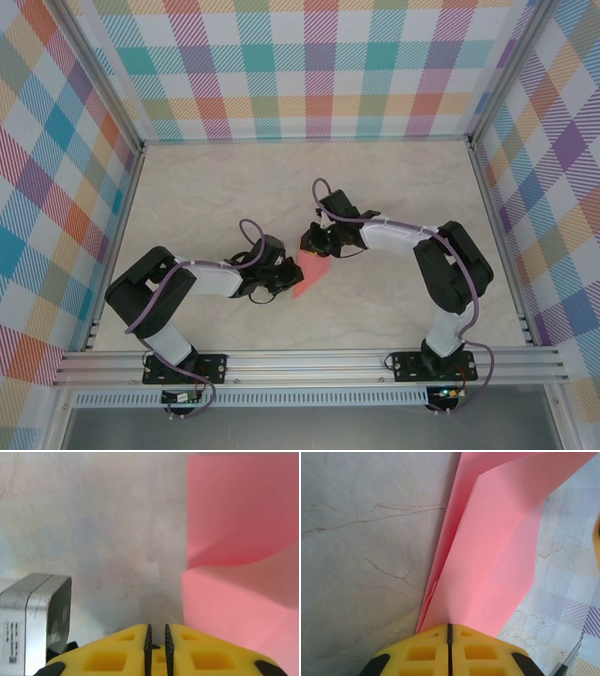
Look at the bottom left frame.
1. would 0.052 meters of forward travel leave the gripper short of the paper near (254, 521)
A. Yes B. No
B.
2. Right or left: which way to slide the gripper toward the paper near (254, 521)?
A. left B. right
B.
